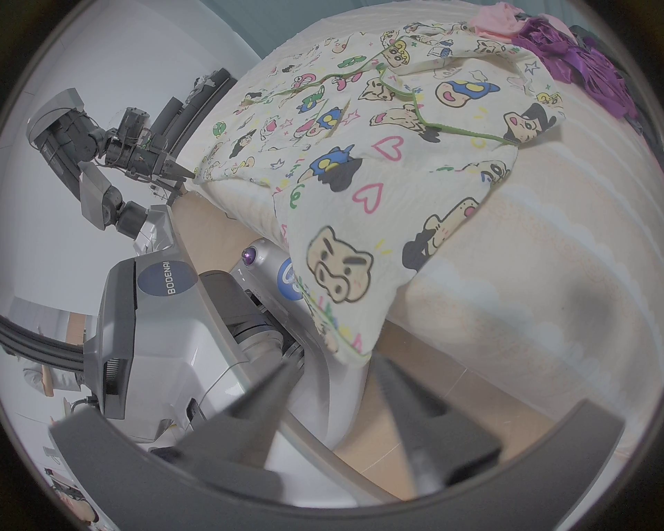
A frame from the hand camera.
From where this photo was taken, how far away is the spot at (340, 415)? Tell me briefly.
The spot at (340, 415) appears at a camera distance of 27.0 centimeters.

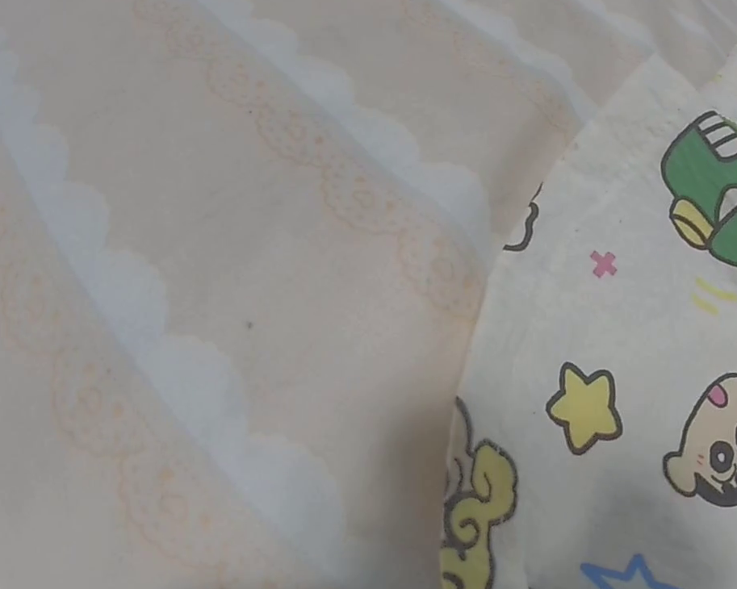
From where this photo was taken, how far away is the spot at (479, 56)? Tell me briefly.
The spot at (479, 56) appears at a camera distance of 14.3 centimeters.

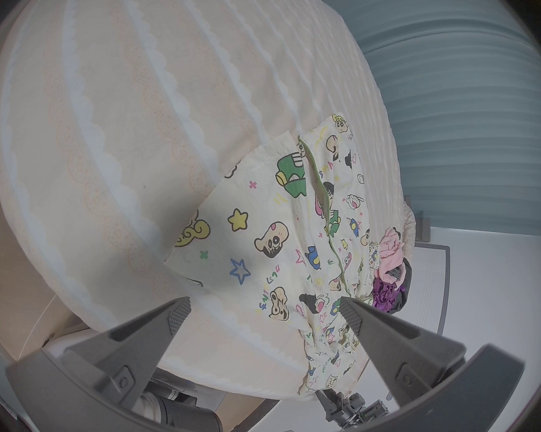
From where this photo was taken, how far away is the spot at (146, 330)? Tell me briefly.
The spot at (146, 330) appears at a camera distance of 4.6 centimeters.

